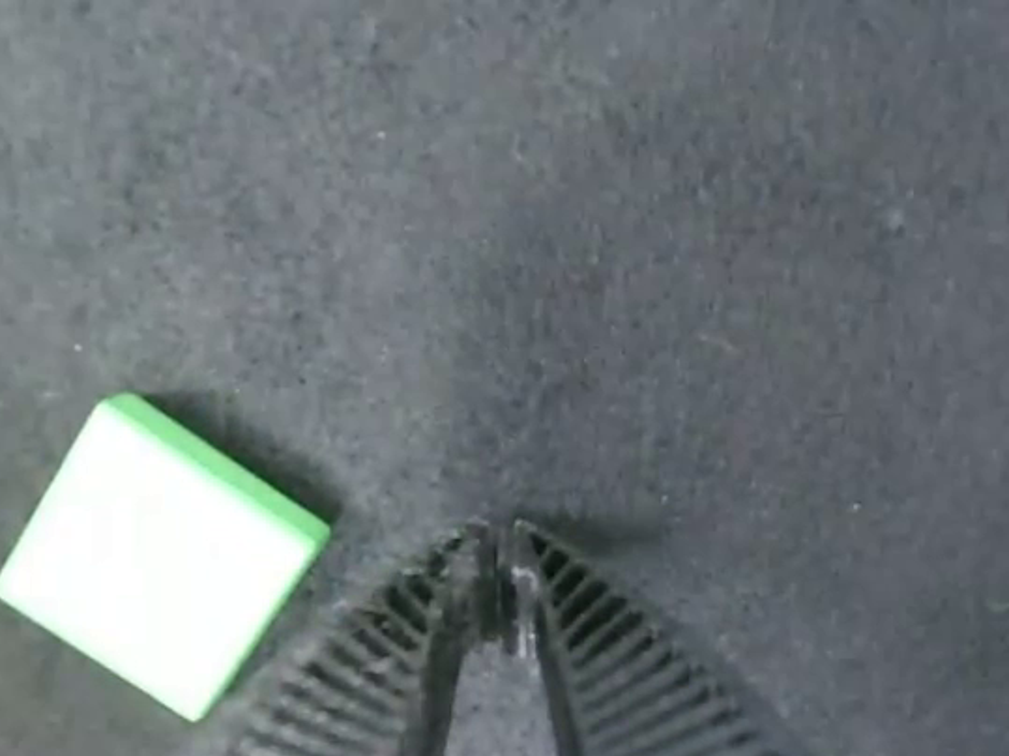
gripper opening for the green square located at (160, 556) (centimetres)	4
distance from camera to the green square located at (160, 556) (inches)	5
